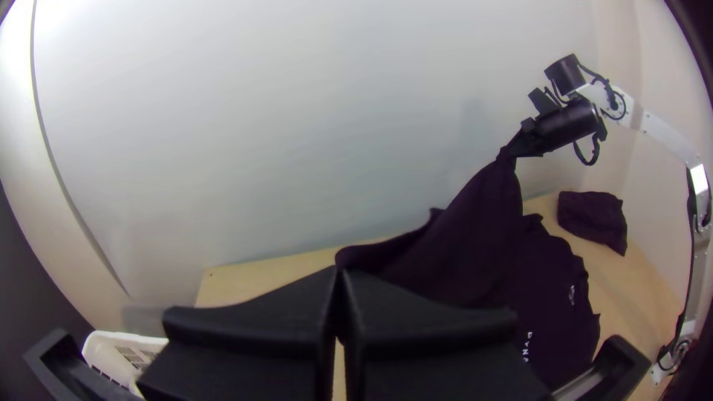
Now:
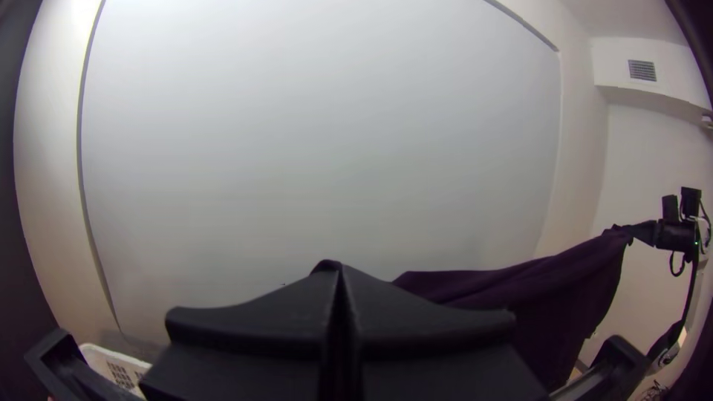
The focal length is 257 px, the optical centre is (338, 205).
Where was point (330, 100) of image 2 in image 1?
out of view
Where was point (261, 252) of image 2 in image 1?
[228, 156]
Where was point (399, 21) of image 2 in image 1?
out of view
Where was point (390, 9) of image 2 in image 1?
out of view
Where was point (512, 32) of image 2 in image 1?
out of view
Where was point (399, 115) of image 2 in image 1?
out of view
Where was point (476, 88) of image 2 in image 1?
out of view
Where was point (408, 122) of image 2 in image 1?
out of view
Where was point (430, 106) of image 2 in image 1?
out of view
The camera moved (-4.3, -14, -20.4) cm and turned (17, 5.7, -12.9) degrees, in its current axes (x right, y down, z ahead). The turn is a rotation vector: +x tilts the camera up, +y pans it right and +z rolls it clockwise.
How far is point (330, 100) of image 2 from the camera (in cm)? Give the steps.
Same point in image 1: out of view, so can't triangulate
Estimated depth ≈ 59.0 cm
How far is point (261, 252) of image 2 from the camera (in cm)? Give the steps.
Same point in image 1: (228, 156)
Lens distortion: too large to triangulate
Estimated depth ≈ 66.6 cm
